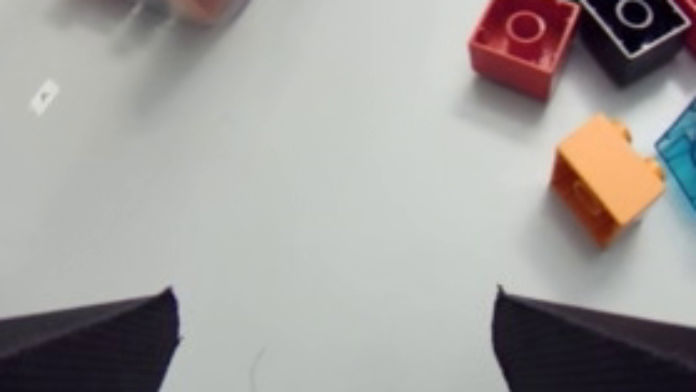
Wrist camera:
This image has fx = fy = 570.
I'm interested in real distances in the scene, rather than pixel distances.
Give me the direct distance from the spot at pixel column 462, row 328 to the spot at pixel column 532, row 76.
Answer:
About 88 millimeters
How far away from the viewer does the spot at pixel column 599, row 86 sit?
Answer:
About 193 millimeters
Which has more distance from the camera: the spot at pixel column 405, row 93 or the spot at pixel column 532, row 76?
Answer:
The spot at pixel column 405, row 93
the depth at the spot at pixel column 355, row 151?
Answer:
About 211 millimeters
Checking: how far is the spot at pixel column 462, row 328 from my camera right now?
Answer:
About 181 millimeters
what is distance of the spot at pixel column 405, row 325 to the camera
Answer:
About 186 millimeters
